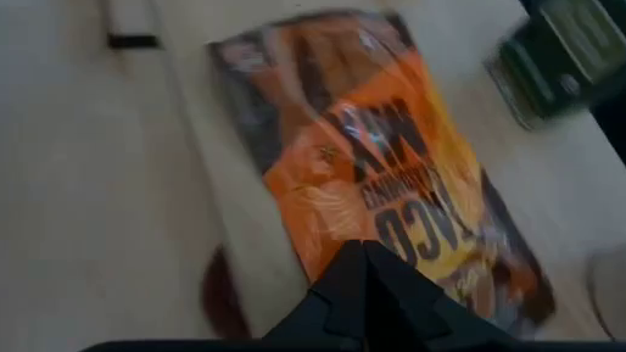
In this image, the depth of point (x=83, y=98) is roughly 10.2 inches.
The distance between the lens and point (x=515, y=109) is 6.8 inches.
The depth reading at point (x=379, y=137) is 4.7 inches.
